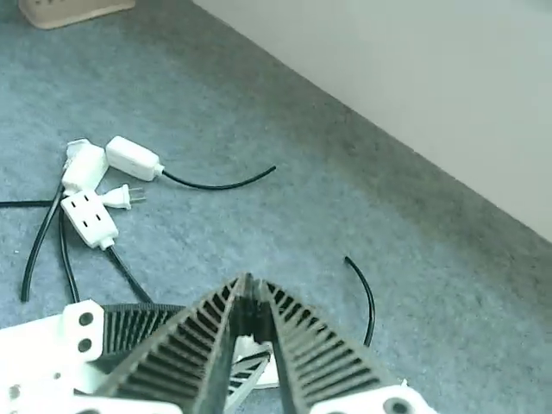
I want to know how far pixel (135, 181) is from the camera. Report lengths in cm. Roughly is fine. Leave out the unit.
40
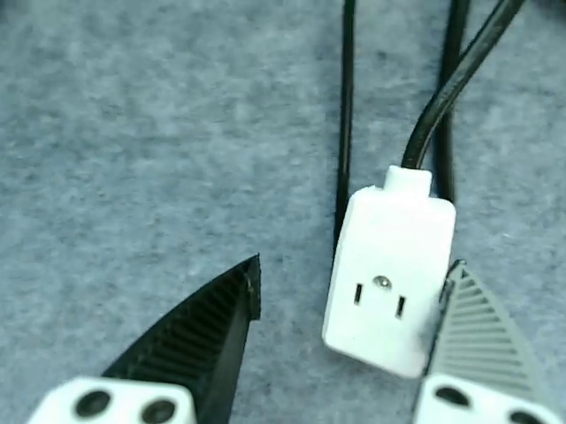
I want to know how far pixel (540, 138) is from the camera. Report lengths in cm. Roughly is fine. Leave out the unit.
12
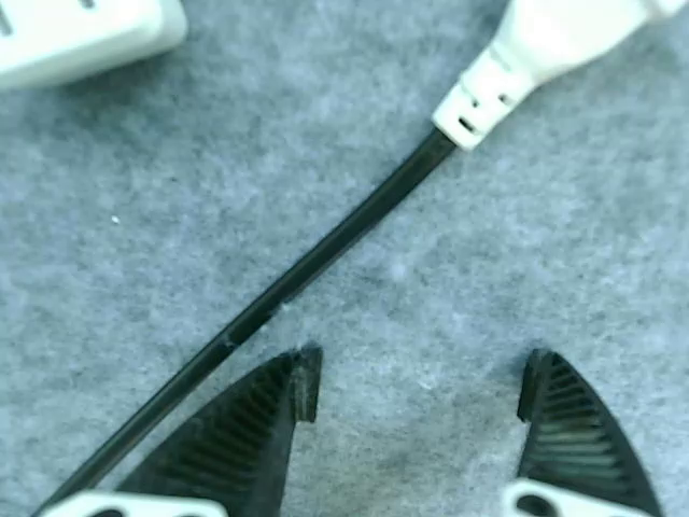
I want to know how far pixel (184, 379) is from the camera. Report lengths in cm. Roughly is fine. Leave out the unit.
12
